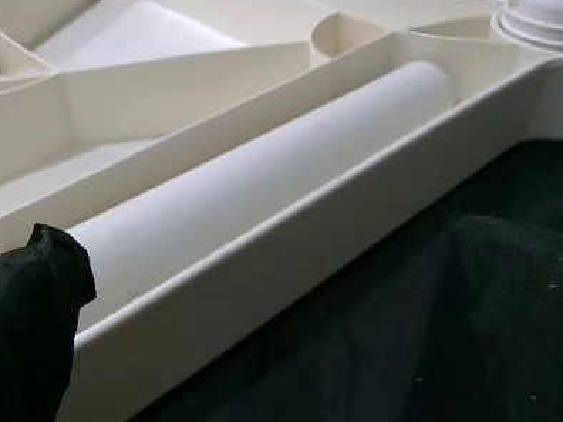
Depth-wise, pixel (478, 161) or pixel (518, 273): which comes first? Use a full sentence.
Of the two, pixel (478, 161) and pixel (518, 273), the one nearest the camera is pixel (518, 273).
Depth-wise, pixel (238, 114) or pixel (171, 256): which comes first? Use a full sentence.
Of the two, pixel (238, 114) and pixel (171, 256), the one nearest the camera is pixel (171, 256).
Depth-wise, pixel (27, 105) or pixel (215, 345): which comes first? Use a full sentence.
Of the two, pixel (27, 105) and pixel (215, 345), the one nearest the camera is pixel (215, 345).
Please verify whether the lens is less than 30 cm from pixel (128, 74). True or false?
true
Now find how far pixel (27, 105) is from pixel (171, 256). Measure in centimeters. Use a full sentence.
The real-world distance between pixel (171, 256) and pixel (27, 105) is approximately 11.2 cm.
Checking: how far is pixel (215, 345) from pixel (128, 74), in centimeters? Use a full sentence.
Measured point to point, pixel (215, 345) and pixel (128, 74) are 12.2 cm apart.
